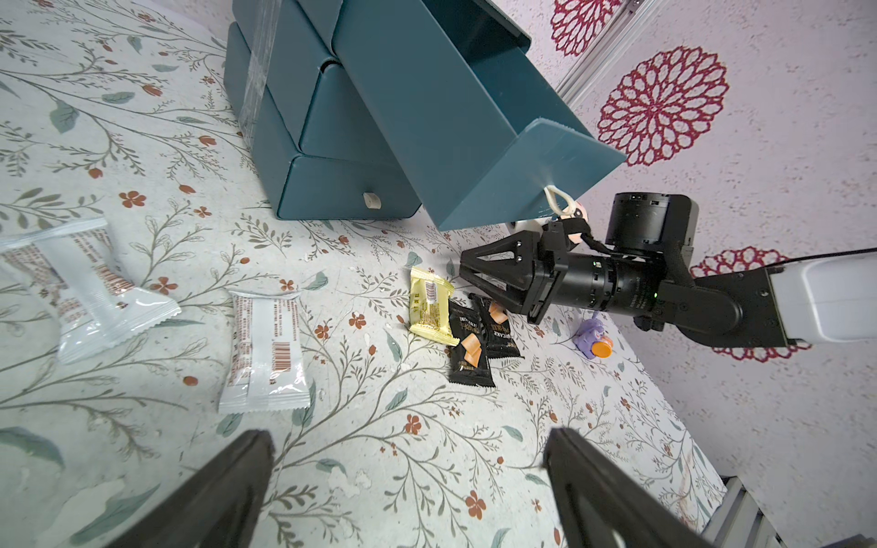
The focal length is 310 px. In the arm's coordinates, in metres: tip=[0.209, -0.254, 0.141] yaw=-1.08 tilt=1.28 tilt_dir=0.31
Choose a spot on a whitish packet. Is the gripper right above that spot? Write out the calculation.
Whitish packet: pixel (62, 261)
Spot straight below the gripper: (294, 510)
Offset right in the image ≈ -0.162 m
Offset up in the image ≈ 0.096 m
Image right, in the arm's axes = (cos(yaw), sin(yaw)) = (cos(-1.08), sin(-1.08)) = (0.471, -0.882)
Image up, in the arm's axes = (-sin(yaw), cos(yaw)) = (0.882, 0.471)
Move = offset right × image right + offset up × image up = -0.162 × (0.471, -0.882) + 0.096 × (0.882, 0.471) = (0.008, 0.188) m
Goal = tip + move = (0.209, -0.254) + (0.008, 0.188) = (0.217, -0.066) m
Distance to move = √(0.008² + 0.188²) = 0.188 m
Lined up (within 0.02 m)? 0.188 ≥ 0.02, so no
